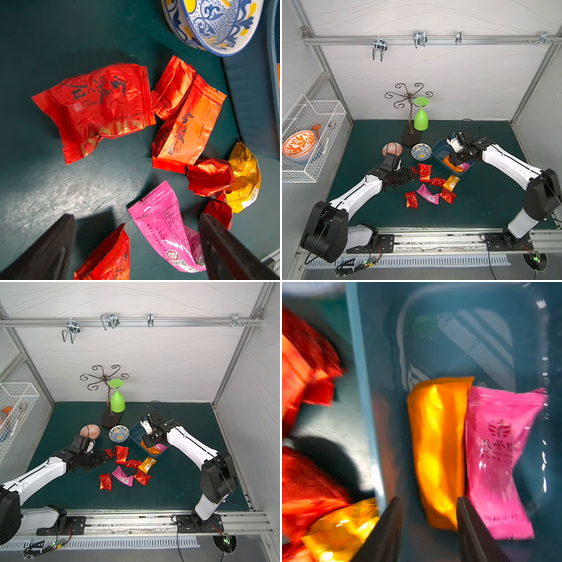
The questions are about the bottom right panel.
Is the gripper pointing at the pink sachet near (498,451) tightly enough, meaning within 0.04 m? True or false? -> False.
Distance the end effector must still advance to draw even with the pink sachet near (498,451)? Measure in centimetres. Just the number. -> 4.0
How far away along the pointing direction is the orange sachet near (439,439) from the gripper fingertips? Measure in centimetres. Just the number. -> 3.9
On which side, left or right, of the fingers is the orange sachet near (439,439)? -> right
